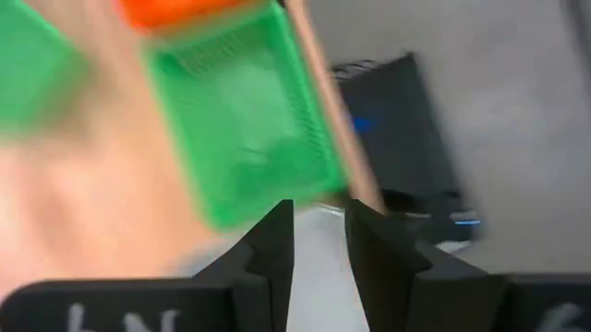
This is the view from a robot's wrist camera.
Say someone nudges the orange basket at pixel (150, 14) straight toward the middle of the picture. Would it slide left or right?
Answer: Right
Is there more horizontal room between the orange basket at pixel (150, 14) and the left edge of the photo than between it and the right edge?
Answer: No
